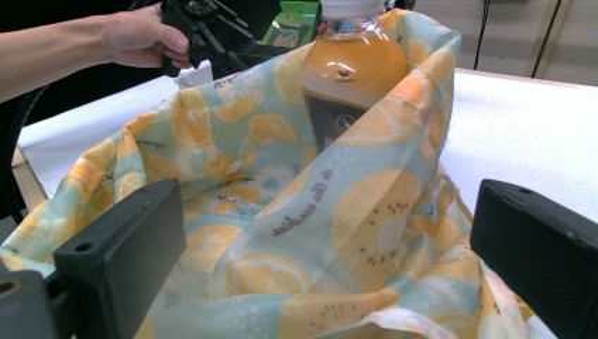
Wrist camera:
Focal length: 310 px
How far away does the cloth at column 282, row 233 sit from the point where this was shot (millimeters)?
118 mm

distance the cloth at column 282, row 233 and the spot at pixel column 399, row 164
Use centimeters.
5.1 cm

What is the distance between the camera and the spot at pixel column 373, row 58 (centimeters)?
14.7 cm

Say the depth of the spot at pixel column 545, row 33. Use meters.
1.183 m

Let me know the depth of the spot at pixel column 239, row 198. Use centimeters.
26.0 cm

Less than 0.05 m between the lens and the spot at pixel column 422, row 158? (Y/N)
N

